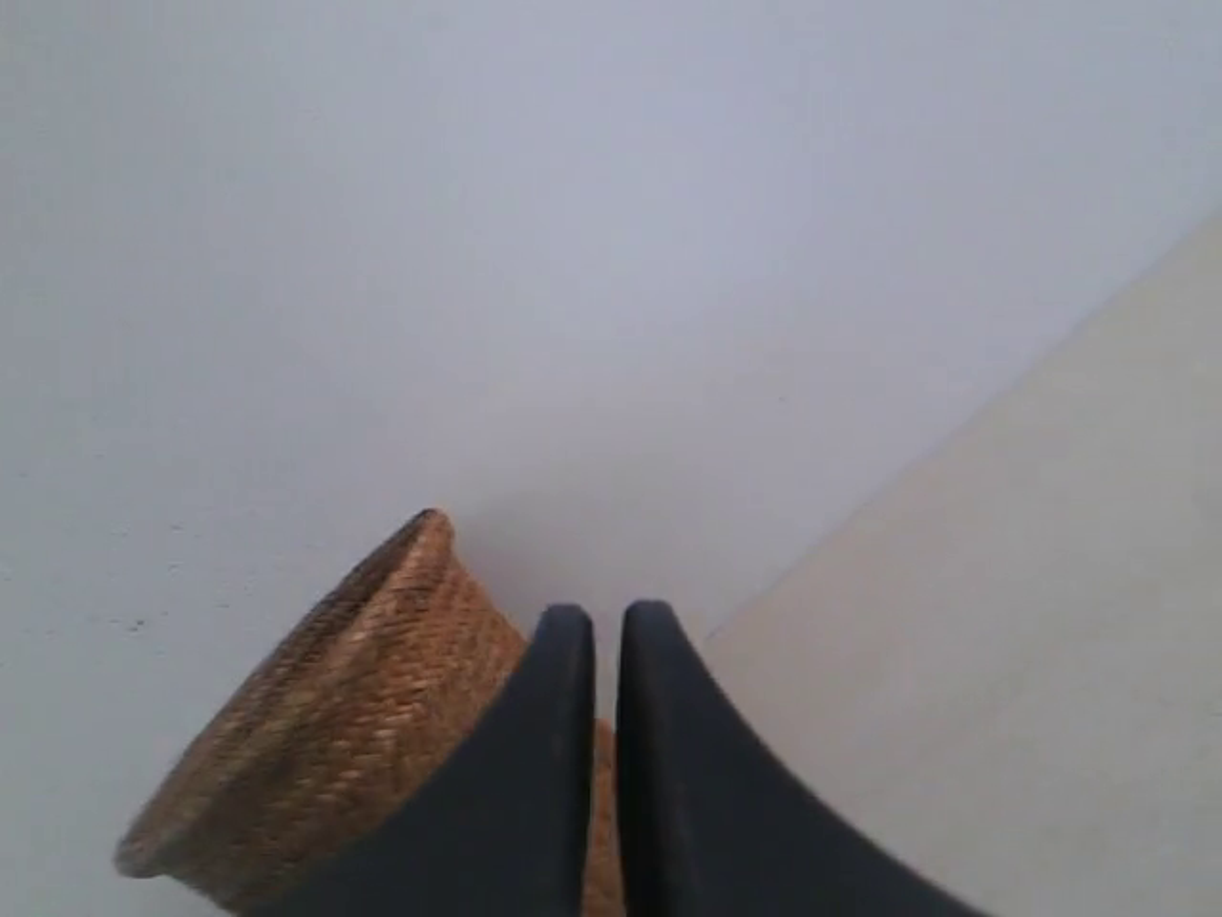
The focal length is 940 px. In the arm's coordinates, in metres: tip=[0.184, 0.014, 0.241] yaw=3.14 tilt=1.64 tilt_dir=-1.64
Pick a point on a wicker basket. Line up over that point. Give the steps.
Wicker basket: at (327, 747)
Going straight down, the gripper lands: below the picture
Error right in the picture ≈ -0.228 m
Error up in the picture ≈ 0.278 m
Picture right, in the arm's axes = (cos(yaw), sin(yaw)) = (cos(3.14), sin(3.14)) = (-1.000, 0.002)
Picture up, in the arm's axes = (-sin(yaw), cos(yaw)) = (-0.002, -1.000)
Move = error right × picture right + error up × picture up = -0.228 × (-1.000, 0.002) + 0.278 × (-0.002, -1.000) = (0.227, -0.278) m
Goal = tip + move = (0.184, 0.014) + (0.227, -0.278) = (0.411, -0.264) m
Length of the move = √(0.227² + (-0.278)²) = 0.359 m
Lined up to begin with (within 0.02 m)? 0.359 ≥ 0.02, so no
